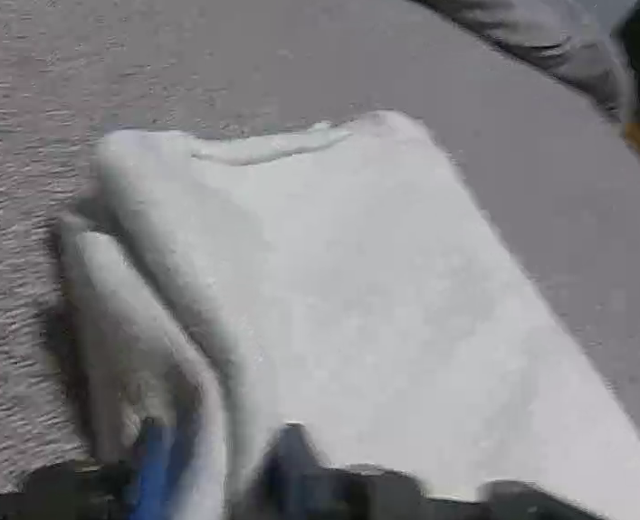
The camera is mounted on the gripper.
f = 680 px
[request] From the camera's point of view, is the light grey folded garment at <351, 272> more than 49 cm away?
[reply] Nope.
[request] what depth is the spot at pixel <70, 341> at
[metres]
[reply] The depth is 0.195 m.
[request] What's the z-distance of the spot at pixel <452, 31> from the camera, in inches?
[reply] The spot at pixel <452, 31> sits about 29.9 in away.
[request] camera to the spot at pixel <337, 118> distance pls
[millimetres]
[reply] The depth is 411 mm.
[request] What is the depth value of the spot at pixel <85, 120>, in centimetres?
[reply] Roughly 26.7 cm.
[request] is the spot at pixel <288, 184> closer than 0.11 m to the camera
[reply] Nope.
